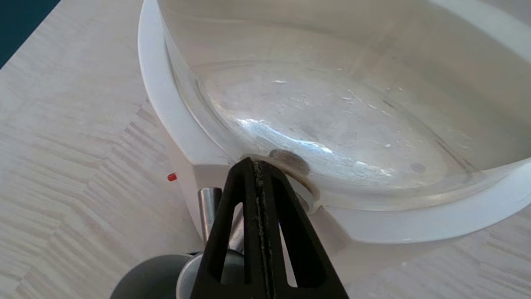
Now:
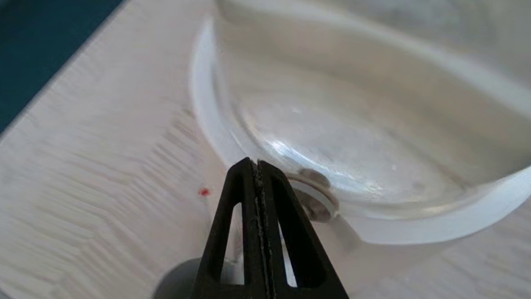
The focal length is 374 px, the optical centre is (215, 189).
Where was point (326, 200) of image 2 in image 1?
[303, 190]
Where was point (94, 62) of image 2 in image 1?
[57, 33]
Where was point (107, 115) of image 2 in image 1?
[73, 92]
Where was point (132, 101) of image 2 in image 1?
[100, 75]
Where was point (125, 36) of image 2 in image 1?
[91, 2]
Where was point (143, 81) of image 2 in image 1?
[111, 52]
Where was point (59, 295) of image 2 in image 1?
[26, 291]
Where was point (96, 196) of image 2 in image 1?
[63, 182]
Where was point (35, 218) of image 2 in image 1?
out of view
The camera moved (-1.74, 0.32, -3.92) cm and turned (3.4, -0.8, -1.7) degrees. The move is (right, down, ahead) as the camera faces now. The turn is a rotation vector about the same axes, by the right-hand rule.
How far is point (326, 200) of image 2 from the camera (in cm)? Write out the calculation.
Match in image 1: (303, 190)
Lens distortion: small
With the camera's turn undone = (303, 190) rotated by (-3.4, 0.8, 1.7) degrees = (308, 215)
Disparity in x = 308 - 326 = -18 px
Pixels from centre = 308 - 215 = 93 px
Depth = (focal length * move right - pixels from centre * move ahead) / disparity = (374 * (-1.74) - 93 * (-3.92)) / (-18) = (-650.76 - (-364.56)) / (-18) = -286.2 / (-18) = 15.9 cm
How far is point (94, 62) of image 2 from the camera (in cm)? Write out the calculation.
Match in image 1: (57, 33)
Lens distortion: small
With the camera's turn undone = (57, 33) rotated by (-3.4, 0.8, 1.7) degrees = (71, 55)
Disparity in x = 71 - 94 = -23 px
Pixels from centre = 71 - 215 = -144 px
Depth = (focal length * move right - pixels from centre * move ahead) / disparity = (374 * (-1.74) - (-144) * (-3.92)) / (-23) = (-650.76 - 564.48) / (-23) = -1215.24 / (-23) = 52.8 cm
